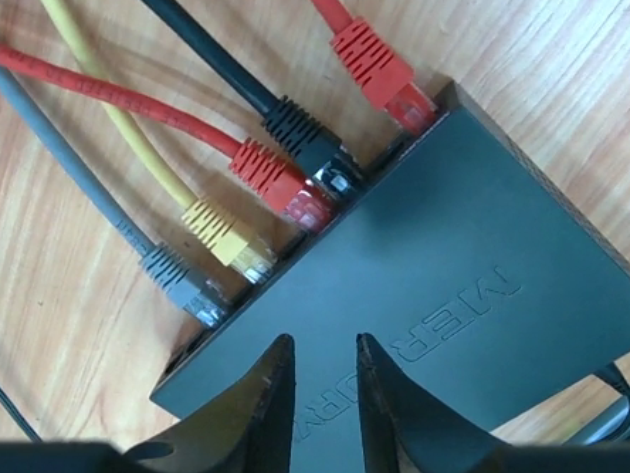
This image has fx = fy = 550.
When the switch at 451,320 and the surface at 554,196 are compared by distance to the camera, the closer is the surface at 554,196.
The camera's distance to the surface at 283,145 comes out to 16 cm.
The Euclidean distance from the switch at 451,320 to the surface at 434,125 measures 6 cm.
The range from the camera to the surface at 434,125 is 15 cm.
